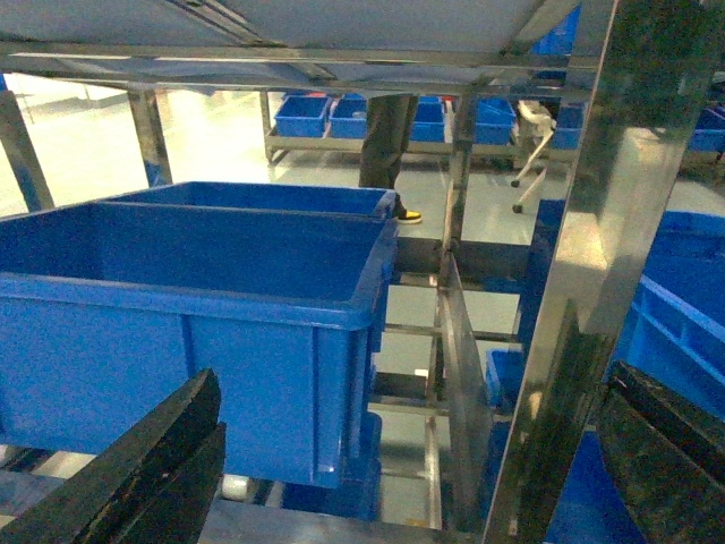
**lateral offset of the blue crate at x=127, y=297 from the gripper fingers? No need to be exact. Answer in a sentence.**
Measured left/right from the fingertips, the blue crate at x=127, y=297 sits 181 mm to the left.

**What's the forward offset of the blue crate at x=127, y=297 from the fingertips along the tool axis? No need to be exact. Answer in a sentence.**
In the gripper's forward direction, the gap from the tips to the blue crate at x=127, y=297 measures 200 mm.

